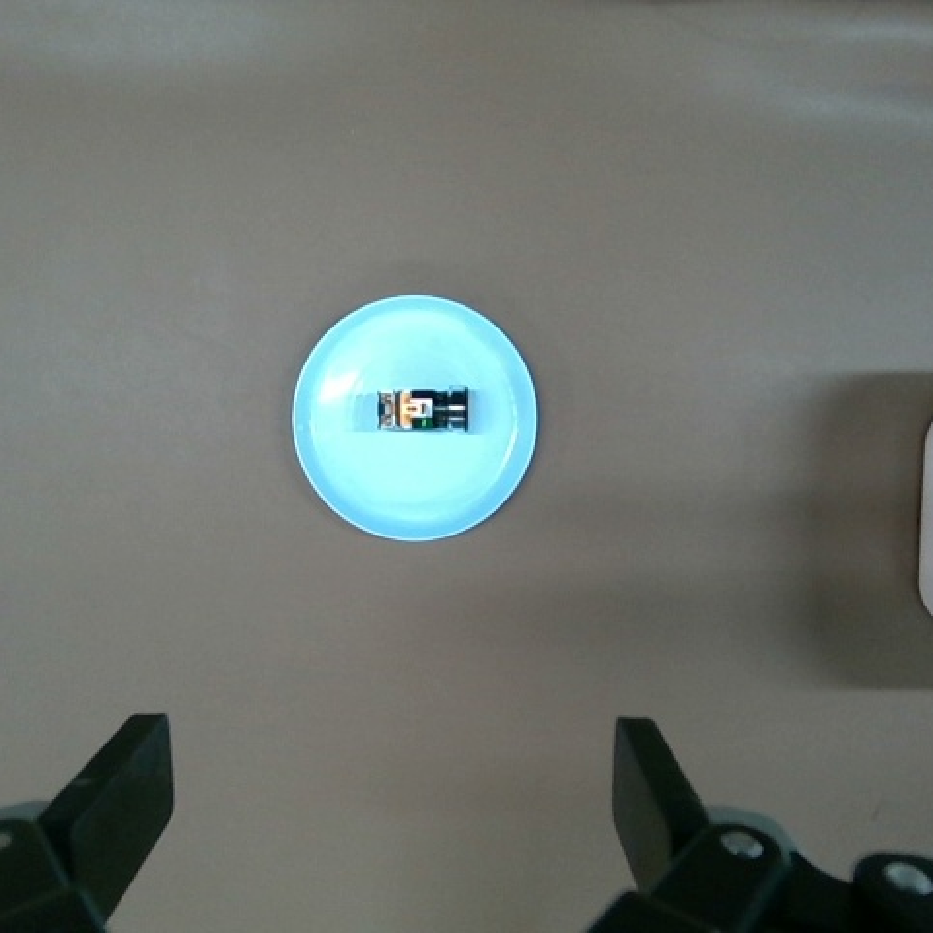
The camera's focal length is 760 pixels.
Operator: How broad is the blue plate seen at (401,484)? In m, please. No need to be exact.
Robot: roughly 0.19m
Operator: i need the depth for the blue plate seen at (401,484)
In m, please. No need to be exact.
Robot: roughly 0.59m
